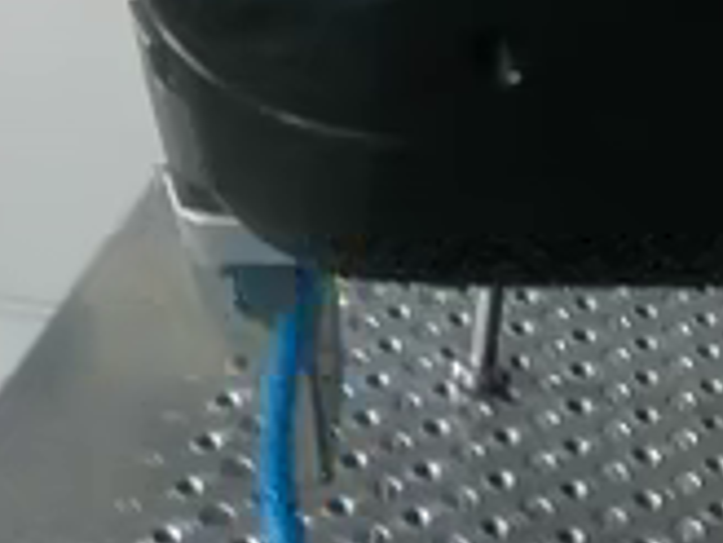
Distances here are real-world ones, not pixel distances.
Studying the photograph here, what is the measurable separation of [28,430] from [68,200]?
1251 millimetres

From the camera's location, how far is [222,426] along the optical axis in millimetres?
376

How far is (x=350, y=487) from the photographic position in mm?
353

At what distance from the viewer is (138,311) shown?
42.7 cm

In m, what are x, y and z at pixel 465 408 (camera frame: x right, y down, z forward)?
(0.030, 0.040, 0.389)

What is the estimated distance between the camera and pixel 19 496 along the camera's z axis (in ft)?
1.136

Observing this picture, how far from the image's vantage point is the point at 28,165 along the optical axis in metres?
1.573

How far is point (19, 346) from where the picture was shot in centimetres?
164.2

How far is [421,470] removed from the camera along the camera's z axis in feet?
1.193

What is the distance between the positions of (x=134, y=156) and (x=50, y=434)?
3.915 feet

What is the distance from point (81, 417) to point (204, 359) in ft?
0.142

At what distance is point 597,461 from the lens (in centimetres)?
36.8

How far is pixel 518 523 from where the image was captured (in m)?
0.344

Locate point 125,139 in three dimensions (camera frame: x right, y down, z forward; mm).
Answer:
(-260, -145, 1528)

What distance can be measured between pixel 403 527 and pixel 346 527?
0.015 m

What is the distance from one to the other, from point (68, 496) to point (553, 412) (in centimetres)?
13.8

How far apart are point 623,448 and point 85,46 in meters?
1.196

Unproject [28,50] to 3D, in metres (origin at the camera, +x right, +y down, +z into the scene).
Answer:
(-0.354, -0.234, 1.493)
